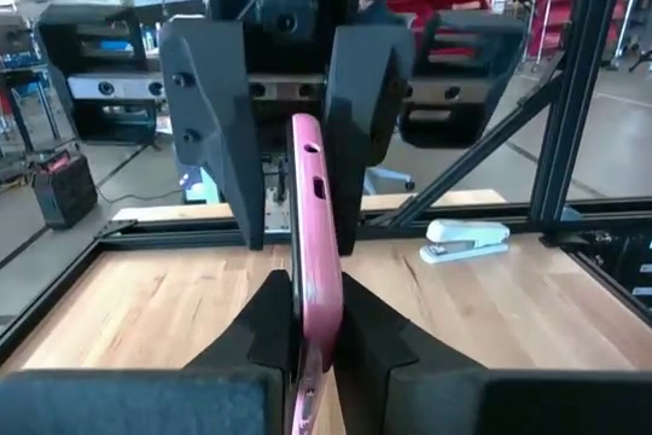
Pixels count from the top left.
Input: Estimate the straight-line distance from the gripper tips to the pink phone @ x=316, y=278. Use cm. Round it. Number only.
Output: 3
